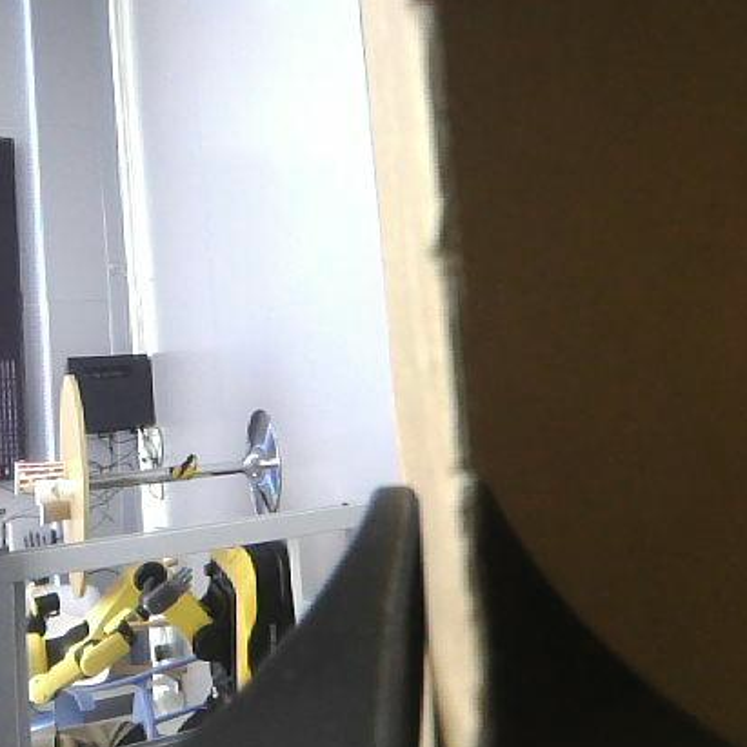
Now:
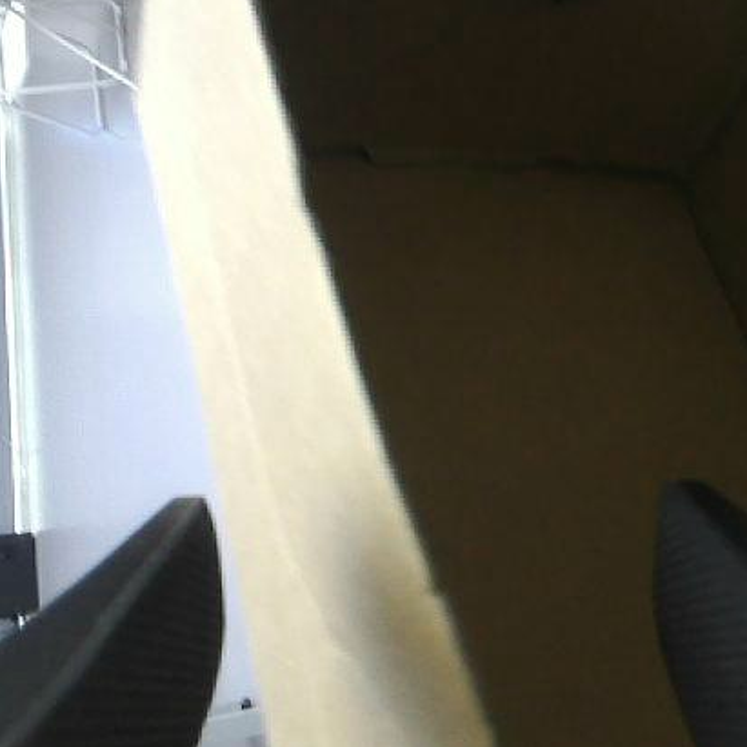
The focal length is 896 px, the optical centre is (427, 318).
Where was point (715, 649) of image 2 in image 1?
on the gripper
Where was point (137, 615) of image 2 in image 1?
on the gripper
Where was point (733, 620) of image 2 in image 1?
on the gripper
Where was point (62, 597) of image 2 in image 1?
on the gripper
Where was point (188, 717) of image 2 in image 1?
on the gripper
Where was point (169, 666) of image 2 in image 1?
on the gripper
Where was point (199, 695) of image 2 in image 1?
on the gripper
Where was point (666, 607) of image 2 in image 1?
on the gripper
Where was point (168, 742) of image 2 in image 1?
on the gripper
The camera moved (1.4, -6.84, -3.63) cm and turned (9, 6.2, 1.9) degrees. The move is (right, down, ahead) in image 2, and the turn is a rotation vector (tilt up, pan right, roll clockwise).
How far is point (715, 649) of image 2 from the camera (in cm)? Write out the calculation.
Same point in image 1: it moves with the camera, so can't triangulate
Estimated depth ≈ 9.8 cm
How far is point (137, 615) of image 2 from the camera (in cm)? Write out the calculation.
Same point in image 1: it moves with the camera, so can't triangulate
Estimated depth ≈ 8.9 cm
